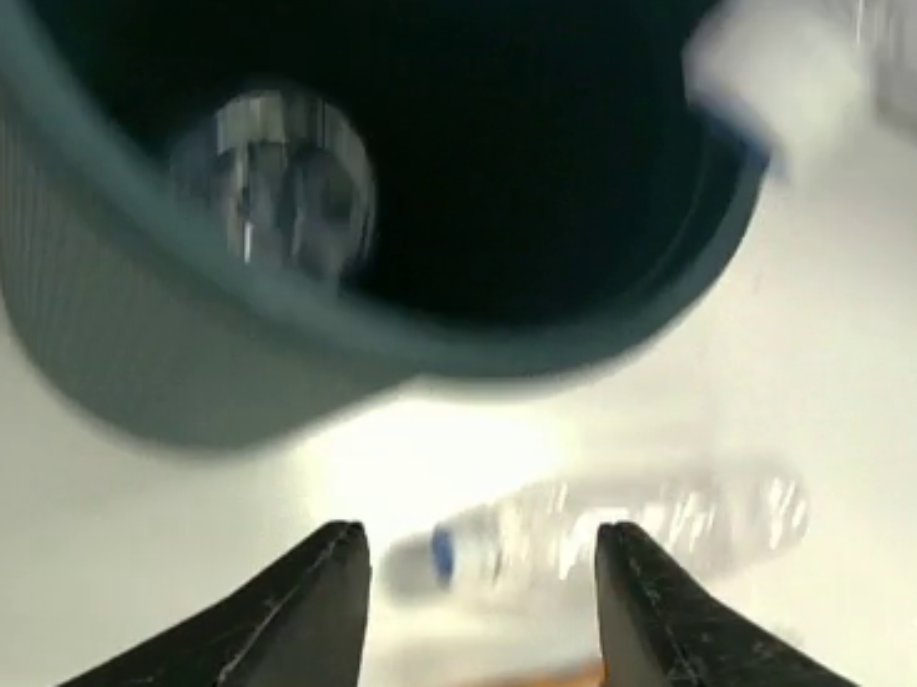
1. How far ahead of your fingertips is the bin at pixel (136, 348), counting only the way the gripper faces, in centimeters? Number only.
12.4
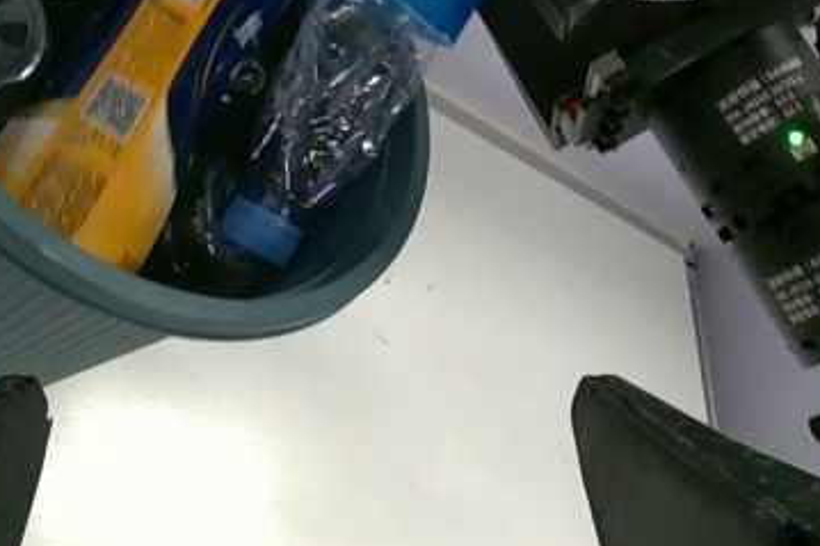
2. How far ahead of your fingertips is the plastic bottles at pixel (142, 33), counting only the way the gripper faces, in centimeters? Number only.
17.8
